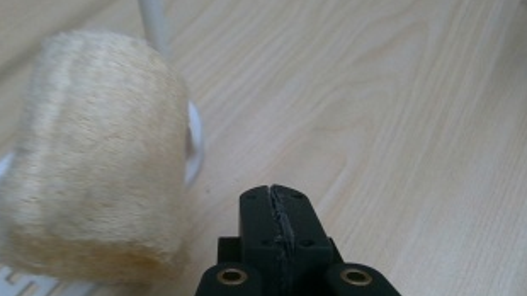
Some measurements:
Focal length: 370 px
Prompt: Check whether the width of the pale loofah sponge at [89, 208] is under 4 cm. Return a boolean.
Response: false

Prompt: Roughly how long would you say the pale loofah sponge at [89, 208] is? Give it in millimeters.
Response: about 83 mm

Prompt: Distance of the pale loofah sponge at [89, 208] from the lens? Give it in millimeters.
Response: about 101 mm

